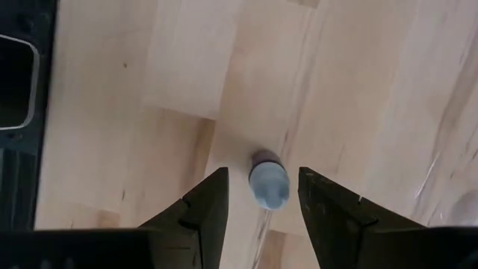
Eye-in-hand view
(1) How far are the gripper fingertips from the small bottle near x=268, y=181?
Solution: 5 millimetres
